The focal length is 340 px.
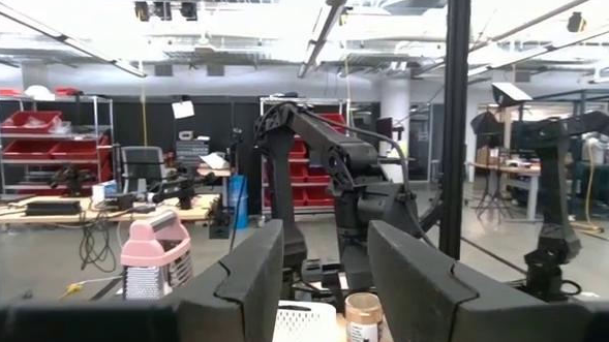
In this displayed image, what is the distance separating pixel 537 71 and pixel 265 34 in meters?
4.192

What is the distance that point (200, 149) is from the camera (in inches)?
174.37

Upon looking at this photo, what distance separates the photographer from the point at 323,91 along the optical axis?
541.1 centimetres

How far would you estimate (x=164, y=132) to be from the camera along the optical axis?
4649 mm

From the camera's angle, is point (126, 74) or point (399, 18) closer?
point (399, 18)

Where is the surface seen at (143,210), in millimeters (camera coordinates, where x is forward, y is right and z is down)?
(2029, -995, 242)

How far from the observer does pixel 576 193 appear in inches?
189.15

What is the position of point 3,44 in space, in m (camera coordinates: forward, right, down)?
(4.449, -4.076, -1.709)

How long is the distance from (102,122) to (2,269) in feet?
7.299

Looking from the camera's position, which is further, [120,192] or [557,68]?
[557,68]

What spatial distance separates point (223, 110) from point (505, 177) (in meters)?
4.230

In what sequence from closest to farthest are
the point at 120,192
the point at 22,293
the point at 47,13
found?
the point at 120,192 < the point at 22,293 < the point at 47,13

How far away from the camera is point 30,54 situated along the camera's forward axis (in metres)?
4.723

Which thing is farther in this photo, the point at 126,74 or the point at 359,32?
the point at 126,74

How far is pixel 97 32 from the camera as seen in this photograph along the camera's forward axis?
4.448m

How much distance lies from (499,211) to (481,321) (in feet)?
18.936

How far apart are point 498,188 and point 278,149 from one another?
17.096 feet

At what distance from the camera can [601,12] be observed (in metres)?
4.338

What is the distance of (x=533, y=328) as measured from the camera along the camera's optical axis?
0.136 feet

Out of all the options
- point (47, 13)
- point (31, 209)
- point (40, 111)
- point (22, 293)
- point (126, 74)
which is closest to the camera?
point (31, 209)

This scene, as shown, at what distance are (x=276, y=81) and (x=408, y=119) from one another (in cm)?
213.5

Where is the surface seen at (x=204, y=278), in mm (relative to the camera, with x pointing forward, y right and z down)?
(67, -21, 22)

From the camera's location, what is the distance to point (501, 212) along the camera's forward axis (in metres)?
5.009
